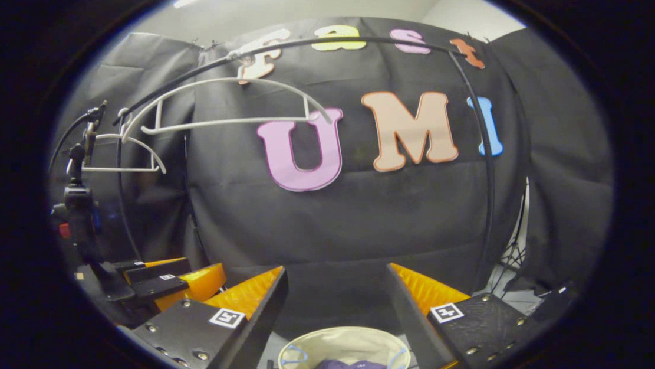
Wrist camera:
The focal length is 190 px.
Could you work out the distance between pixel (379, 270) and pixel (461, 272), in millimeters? 401 mm
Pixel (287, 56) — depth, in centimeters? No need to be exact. 61 cm
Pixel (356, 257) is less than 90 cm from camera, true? yep
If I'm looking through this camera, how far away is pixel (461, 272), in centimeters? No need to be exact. 57 cm
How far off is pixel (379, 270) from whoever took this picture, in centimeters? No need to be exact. 59 cm
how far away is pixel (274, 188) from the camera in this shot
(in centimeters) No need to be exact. 61 cm
